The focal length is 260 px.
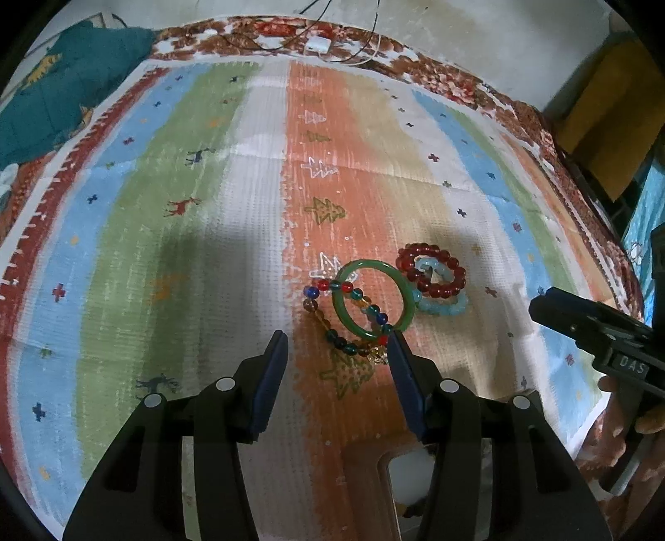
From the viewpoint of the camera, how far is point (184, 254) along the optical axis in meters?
0.185

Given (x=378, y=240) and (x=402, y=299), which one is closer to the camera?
(x=402, y=299)

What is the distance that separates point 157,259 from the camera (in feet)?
0.576

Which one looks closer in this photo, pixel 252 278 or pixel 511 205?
pixel 252 278

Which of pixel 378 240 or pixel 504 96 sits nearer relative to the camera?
pixel 378 240

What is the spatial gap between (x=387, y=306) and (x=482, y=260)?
15.9cm

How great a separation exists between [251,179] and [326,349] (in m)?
0.184

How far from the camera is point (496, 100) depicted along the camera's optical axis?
711 millimetres

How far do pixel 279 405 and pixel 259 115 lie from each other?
36.0cm

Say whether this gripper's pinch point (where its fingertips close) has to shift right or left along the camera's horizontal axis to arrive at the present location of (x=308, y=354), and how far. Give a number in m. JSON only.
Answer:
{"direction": "left", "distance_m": 0.021}

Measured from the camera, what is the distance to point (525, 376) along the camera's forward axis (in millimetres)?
208

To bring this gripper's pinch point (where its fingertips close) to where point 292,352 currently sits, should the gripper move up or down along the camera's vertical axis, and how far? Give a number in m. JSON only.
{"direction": "down", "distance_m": 0.021}

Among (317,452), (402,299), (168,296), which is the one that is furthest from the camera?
(402,299)

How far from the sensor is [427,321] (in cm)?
22.0

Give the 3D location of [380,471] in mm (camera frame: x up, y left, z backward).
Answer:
(-141, -31, -142)

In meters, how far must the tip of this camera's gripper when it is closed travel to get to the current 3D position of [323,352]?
0.057

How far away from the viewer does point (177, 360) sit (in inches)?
5.73

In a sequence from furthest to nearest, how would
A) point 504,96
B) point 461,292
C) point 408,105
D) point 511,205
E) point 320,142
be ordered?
point 504,96
point 408,105
point 511,205
point 320,142
point 461,292

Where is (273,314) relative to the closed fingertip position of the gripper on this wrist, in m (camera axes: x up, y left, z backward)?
(0.005, 0.047, -0.054)

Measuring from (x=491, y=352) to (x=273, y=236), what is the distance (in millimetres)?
242

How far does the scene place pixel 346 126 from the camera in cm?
34.5

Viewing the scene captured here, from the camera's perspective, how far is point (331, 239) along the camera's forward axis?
232mm

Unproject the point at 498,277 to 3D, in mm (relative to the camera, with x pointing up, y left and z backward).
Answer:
(-3, -202, -276)

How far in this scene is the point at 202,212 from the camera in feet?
0.683

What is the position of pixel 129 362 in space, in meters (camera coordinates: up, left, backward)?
(-0.063, 0.149, -0.131)

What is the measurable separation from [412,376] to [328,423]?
0.111 metres

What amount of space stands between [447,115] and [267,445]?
711 millimetres
